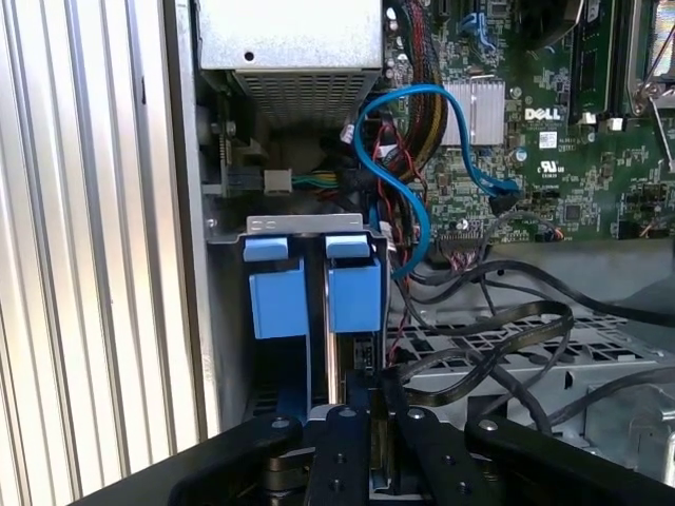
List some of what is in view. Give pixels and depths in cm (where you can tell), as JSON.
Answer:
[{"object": "flat black disk wire", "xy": [479, 372]}, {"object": "blue cable", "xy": [423, 220]}, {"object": "plug", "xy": [364, 364], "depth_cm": 17.5}, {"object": "motherboard", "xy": [570, 138], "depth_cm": 30.1}]

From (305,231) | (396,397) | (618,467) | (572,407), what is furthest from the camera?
(572,407)

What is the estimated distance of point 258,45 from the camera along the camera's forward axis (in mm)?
139

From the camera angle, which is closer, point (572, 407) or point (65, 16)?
point (572, 407)

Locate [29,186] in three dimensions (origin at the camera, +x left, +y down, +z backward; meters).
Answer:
(0.218, -0.051, -0.292)

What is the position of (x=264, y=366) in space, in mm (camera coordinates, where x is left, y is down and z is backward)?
(51, 76, -295)

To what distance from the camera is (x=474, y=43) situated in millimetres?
284

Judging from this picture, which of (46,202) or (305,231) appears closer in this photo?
(305,231)

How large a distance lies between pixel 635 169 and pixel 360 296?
0.27m

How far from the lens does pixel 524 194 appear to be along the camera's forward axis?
0.30 meters

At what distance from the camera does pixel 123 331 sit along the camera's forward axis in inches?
12.33

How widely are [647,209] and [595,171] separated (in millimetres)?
52

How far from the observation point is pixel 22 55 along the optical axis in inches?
11.04

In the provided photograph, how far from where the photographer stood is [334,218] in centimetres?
16.0

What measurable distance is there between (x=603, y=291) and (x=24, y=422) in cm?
46.4

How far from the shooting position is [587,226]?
0.32 metres

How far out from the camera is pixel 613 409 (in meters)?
0.22

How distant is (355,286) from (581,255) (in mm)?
250
